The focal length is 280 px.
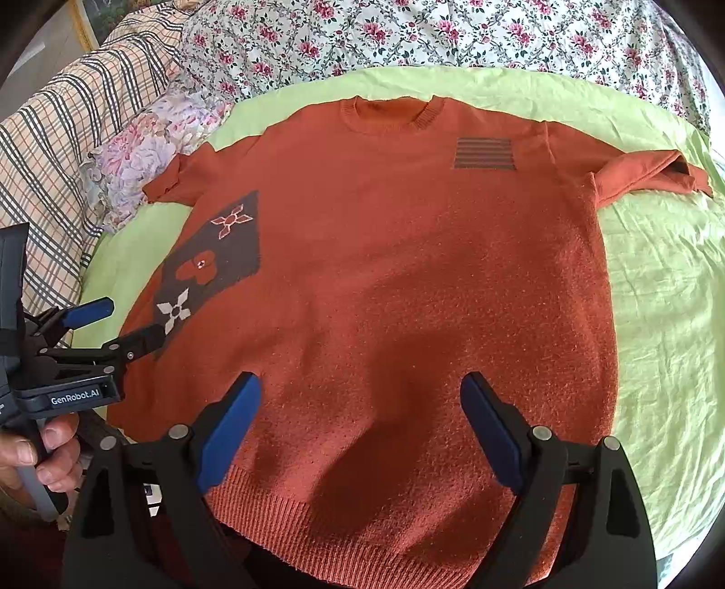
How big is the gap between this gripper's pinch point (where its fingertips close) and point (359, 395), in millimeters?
50

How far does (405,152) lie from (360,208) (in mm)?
113

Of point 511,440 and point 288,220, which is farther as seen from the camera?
point 288,220

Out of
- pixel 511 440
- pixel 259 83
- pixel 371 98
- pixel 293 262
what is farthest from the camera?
pixel 259 83

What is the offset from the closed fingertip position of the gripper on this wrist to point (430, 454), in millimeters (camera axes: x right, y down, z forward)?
(37, 45, 6)

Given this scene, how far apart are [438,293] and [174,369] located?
0.784 ft

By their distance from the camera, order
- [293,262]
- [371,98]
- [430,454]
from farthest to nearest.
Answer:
1. [371,98]
2. [293,262]
3. [430,454]

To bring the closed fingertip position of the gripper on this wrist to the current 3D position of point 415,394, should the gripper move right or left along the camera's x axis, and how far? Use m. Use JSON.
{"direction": "right", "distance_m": 0.032}

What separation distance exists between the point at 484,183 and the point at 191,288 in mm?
317

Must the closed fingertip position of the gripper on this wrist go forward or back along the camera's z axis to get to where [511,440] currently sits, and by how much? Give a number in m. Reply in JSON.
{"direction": "back", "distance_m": 0.062}

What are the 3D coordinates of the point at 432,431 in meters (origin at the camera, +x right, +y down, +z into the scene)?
(0.040, 0.071, 0.144)

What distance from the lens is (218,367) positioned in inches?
8.16

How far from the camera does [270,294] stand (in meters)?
0.23

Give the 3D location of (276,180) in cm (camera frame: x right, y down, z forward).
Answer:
(-10.9, -15.9, 32.5)

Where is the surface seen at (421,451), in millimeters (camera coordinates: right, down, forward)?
(33, 81, 138)

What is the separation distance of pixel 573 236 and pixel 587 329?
82 mm

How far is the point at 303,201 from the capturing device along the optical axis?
0.955 ft

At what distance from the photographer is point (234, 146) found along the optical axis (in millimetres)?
443

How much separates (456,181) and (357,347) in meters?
0.19

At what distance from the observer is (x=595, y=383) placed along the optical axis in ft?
0.39

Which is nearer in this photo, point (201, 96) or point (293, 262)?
point (293, 262)

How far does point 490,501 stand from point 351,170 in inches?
13.37

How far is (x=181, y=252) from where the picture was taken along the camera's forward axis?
0.30 metres

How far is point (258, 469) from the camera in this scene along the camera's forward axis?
0.510 ft

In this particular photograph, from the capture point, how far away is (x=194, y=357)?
0.22 meters

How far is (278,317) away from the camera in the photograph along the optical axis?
8.77 inches

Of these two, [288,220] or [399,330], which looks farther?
[288,220]
